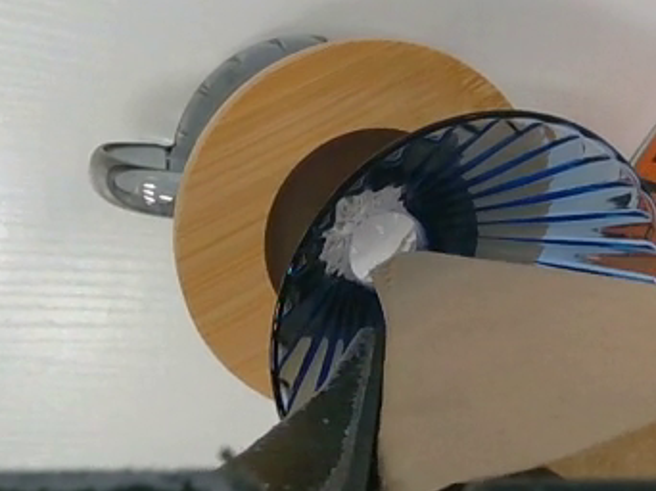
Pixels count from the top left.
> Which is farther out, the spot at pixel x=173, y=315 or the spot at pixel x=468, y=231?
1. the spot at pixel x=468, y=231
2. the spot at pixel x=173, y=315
2
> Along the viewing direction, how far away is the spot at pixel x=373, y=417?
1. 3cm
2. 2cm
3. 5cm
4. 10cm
4
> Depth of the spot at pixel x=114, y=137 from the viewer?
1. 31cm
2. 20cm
1
